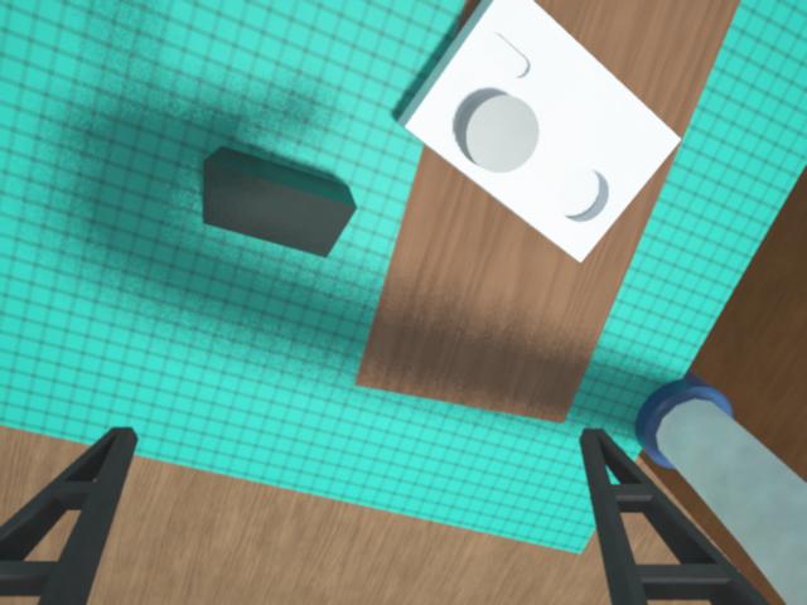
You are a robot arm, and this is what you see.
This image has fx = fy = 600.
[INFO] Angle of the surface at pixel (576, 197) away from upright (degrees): 90 deg
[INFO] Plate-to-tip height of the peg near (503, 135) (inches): 1.1 inches
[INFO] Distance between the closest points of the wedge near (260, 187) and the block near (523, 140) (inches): 2.3 inches
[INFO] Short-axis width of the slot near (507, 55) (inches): 0.6 inches
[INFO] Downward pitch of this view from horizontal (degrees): 68 deg
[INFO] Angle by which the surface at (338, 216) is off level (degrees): 55 deg
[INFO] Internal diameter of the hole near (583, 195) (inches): 1.6 inches
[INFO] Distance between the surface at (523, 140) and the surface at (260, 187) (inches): 6.9 inches
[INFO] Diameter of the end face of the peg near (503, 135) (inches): 2.0 inches
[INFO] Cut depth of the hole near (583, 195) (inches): 0.6 inches
